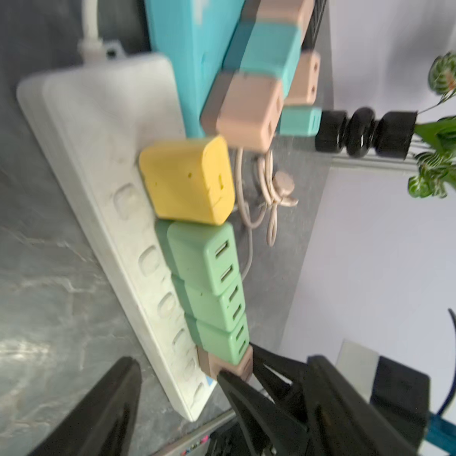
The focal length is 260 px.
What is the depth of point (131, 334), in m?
0.207
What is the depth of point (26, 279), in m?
0.133
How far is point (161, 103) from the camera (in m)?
0.144
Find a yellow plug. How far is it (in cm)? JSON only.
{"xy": [185, 168], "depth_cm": 12.7}
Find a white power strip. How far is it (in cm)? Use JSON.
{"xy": [99, 110], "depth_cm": 11.8}
